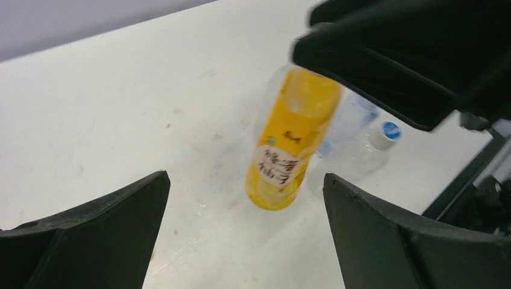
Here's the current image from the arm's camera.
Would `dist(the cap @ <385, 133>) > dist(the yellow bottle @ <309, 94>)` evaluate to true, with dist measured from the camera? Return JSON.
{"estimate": "yes"}
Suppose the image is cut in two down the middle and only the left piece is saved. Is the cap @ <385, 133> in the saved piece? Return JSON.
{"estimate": "no"}
